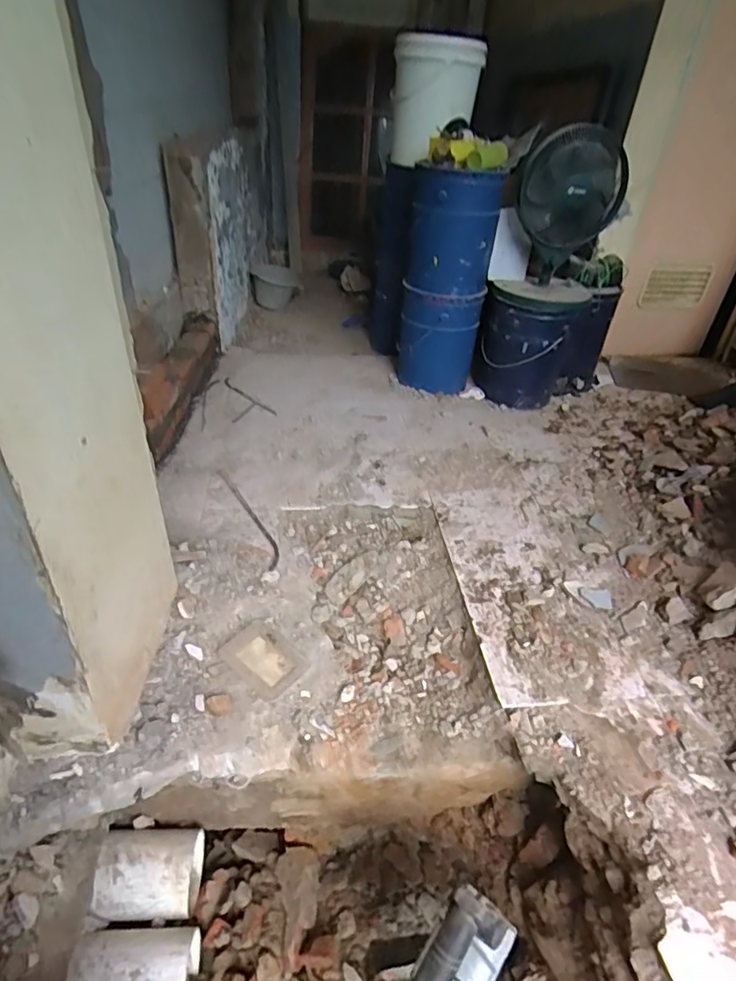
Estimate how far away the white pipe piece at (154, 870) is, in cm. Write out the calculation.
Endpoints: (94, 874), (202, 873)
Physical size: about 20.3 cm
Size in the image = sqrt((202 - 94)^2 + (874 - 873)^2) = 108 px
Focal length: about 550 px
Distance from the camera = focal length * physical size / size in the image = 550 * 20.3 / 108 = 103.4 cm
